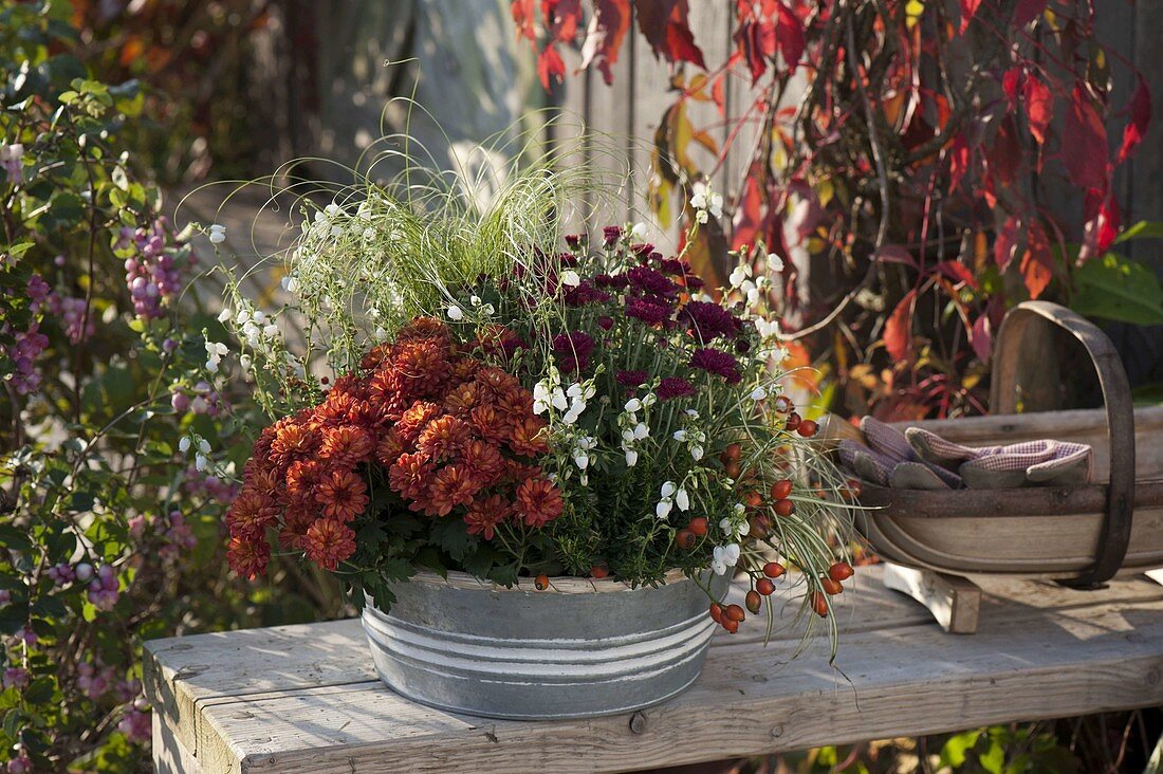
Q: Across, is the red autumn leaf @ (1085, 143) bigger than 10 centimeters?
[A] Yes [B] No
A: B
Q: What does the galvanized metal tub planter measure lengthwise?
[A] 33 centimeters [B] 57 centimeters [C] 100 centimeters [D] 174 centimeters
A: A
Q: Is the red autumn leaf @ (1085, 143) or the galvanized metal tub planter the nearer one?
[A] the red autumn leaf [B] the galvanized metal tub planter
A: B
Q: Estimate the physical length of the basket handle from the picture.
[A] 56 centimeters [B] 29 centimeters [C] 15 centimeters [D] 8 centimeters
A: B
Q: Quick question, how long is the red autumn leaf @ (1085, 143)?
[A] 12 centimeters [B] 6 centimeters
A: A
Q: Estimate the distance between the camera and the gardening glove @ (1008, 460).
[A] 299 centimeters [B] 206 centimeters
A: B
